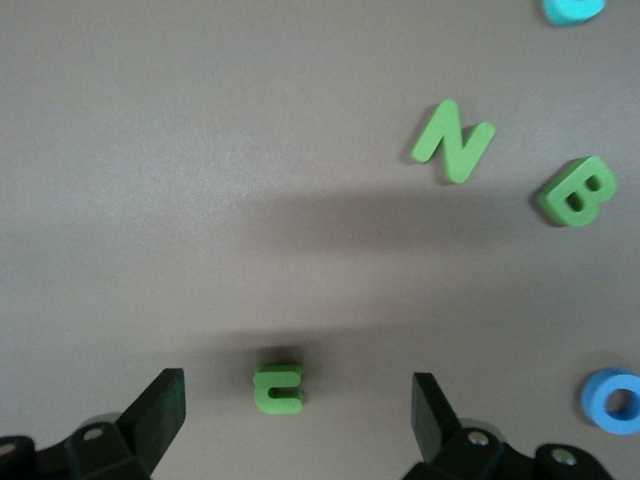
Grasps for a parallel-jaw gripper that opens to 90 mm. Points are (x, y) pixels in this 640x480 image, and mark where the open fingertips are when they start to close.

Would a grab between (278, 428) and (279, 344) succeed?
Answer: Yes

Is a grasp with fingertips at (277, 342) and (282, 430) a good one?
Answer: Yes

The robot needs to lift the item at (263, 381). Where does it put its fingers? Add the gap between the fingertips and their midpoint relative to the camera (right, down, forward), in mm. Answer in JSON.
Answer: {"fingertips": [[234, 387], [322, 386]], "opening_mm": 46, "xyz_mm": [-23, 74, 201]}

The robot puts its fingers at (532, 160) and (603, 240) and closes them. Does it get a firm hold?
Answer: Yes

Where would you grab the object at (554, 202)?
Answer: [[545, 158], [606, 229]]

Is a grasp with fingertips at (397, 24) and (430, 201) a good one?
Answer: No

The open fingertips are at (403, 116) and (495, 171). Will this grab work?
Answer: Yes

